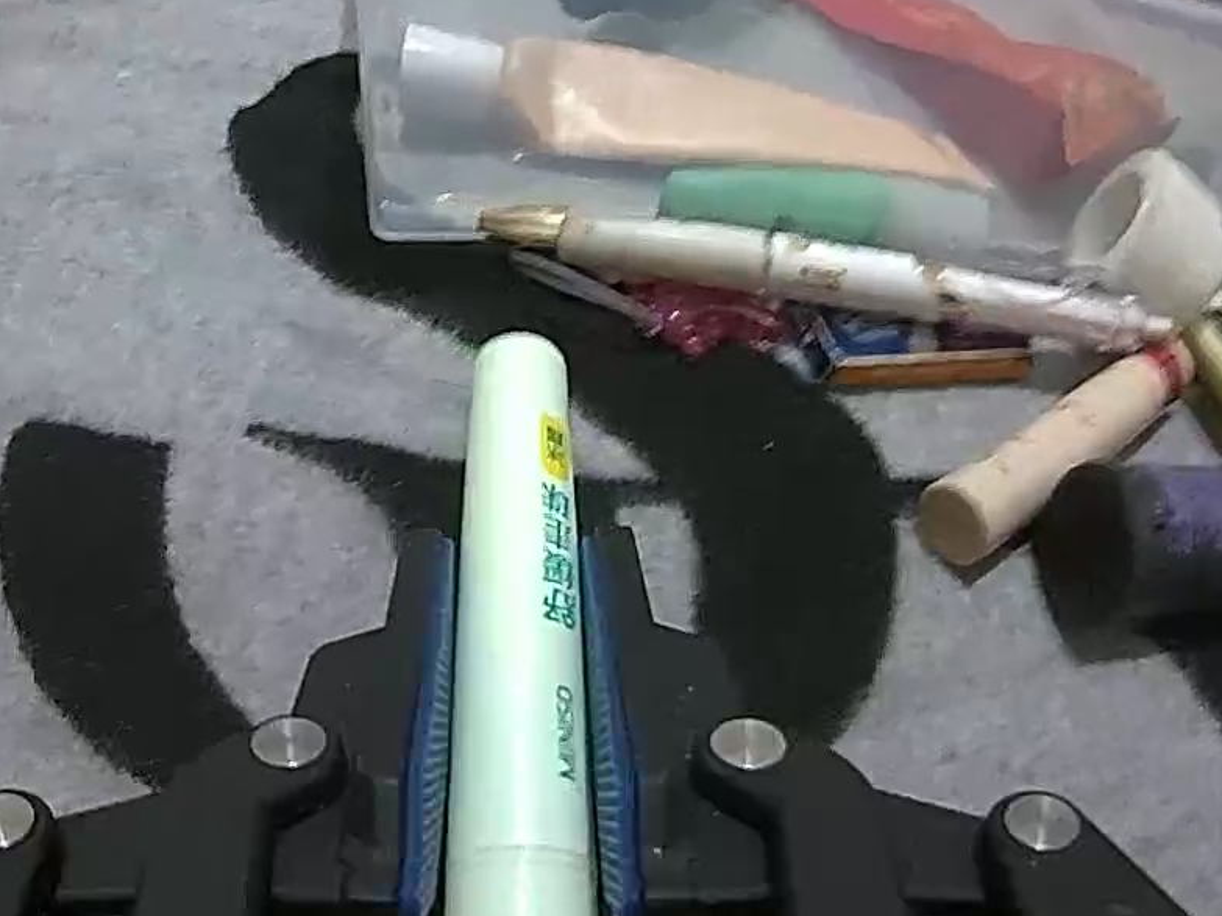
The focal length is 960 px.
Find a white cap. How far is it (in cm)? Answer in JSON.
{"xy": [448, 74], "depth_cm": 16.7}
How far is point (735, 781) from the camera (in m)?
0.072
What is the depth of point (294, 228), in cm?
19.3
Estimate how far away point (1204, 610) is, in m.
0.139
